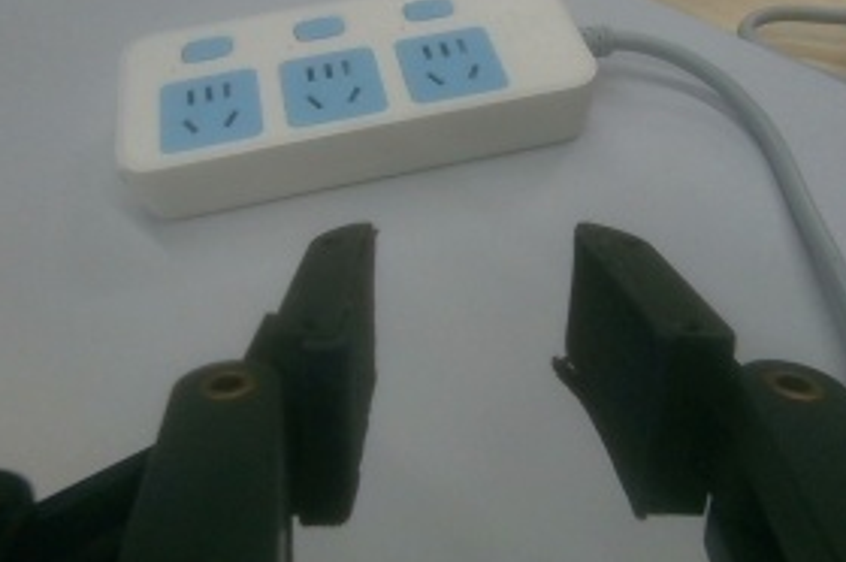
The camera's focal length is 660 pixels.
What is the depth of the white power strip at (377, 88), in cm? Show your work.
Real span ≈ 16.5 cm
Endpoints: (120, 134), (587, 51)
Apparent span = √((587 − 120)² + (134 − 51)²) = 474 px
Distance = focal length × real span ÷ apparent span = 660 × 16.5 ÷ 474 = 23.0 cm
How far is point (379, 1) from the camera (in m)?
0.258
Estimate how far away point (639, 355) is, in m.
0.077
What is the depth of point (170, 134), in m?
0.220
